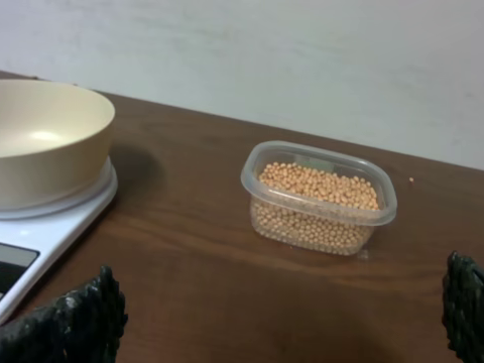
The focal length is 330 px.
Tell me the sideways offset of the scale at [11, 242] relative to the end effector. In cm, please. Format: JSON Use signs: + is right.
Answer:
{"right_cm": -21.7}
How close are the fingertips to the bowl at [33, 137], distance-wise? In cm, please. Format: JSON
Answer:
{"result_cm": 38.1}
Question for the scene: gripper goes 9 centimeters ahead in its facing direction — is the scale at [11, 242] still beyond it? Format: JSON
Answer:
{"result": true}
